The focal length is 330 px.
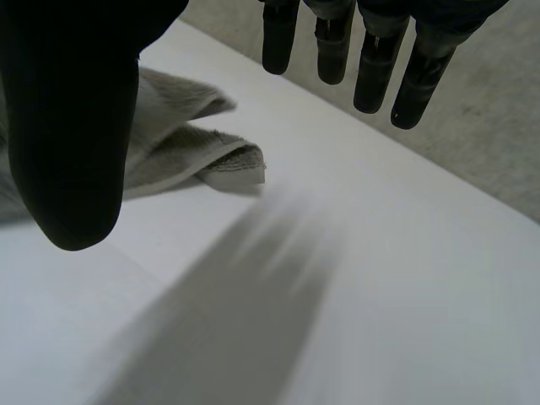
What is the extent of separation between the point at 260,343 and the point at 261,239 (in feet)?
0.309

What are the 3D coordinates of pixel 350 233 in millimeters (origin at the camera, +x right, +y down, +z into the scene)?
(86, 34, 341)

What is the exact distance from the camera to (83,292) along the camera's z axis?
194mm

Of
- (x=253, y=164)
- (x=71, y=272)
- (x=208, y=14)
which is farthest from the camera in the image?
(x=208, y=14)

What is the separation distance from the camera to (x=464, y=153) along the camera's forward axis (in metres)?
0.603

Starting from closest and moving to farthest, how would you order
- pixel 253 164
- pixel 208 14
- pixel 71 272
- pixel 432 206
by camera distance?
pixel 71 272 → pixel 253 164 → pixel 432 206 → pixel 208 14

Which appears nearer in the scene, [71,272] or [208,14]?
[71,272]

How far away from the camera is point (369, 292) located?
0.286 metres

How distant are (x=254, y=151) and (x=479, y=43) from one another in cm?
45.6

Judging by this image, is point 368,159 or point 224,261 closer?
point 224,261

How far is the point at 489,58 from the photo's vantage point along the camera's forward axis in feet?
1.732

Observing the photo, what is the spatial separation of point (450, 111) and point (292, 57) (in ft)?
1.018

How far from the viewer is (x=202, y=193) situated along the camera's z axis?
30.6 centimetres

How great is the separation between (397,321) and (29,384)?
24.8cm

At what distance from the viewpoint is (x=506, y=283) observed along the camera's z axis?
15.36 inches

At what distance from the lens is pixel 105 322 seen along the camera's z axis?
18.6 centimetres

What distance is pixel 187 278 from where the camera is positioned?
229 mm

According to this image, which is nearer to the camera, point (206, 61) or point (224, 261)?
point (224, 261)

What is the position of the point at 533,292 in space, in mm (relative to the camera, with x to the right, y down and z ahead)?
(321, 112, 397)

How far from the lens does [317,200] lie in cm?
36.7

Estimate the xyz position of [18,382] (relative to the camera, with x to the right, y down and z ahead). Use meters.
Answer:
(-0.115, 0.084, 0.152)

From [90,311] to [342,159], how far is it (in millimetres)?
380

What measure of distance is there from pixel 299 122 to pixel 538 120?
0.392 meters
